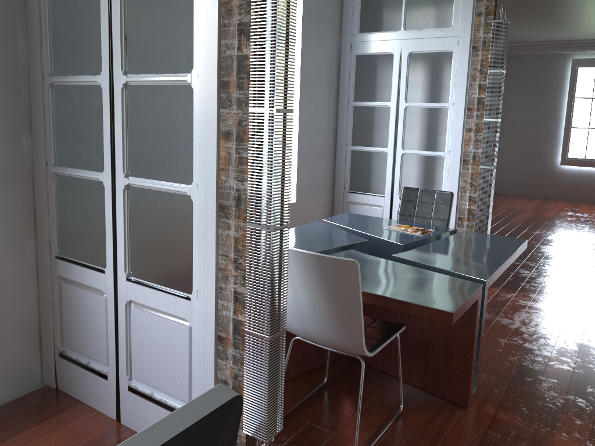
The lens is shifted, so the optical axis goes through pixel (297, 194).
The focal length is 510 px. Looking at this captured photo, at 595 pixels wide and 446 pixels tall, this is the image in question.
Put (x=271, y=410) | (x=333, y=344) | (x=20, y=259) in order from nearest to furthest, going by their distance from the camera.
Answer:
(x=271, y=410), (x=333, y=344), (x=20, y=259)

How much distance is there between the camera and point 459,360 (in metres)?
2.66

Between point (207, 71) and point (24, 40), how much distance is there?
122 cm

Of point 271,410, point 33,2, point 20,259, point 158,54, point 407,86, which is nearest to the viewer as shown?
point 271,410

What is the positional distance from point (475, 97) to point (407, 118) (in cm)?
85

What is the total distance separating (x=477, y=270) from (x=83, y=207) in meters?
2.07

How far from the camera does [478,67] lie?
433 centimetres

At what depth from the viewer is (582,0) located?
641 cm

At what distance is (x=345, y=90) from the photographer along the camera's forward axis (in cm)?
504

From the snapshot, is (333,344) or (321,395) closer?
(333,344)

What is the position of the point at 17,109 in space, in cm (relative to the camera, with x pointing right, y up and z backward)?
(-137, 42, -252)

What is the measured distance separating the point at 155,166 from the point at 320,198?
3.04m

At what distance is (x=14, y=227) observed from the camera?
257cm

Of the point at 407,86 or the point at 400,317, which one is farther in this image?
the point at 407,86

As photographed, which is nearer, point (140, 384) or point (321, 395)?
point (140, 384)

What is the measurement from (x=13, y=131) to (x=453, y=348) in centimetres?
247

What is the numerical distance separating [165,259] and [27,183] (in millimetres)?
982

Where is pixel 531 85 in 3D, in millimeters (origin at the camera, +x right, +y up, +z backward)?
(4594, 2129, -10081)

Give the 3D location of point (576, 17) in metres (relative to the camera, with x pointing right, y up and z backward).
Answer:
(4.03, 2.56, -7.43)

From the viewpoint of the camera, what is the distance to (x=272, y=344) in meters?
1.82

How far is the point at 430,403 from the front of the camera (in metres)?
2.70

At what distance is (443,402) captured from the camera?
8.90ft

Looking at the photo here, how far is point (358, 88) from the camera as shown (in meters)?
5.36
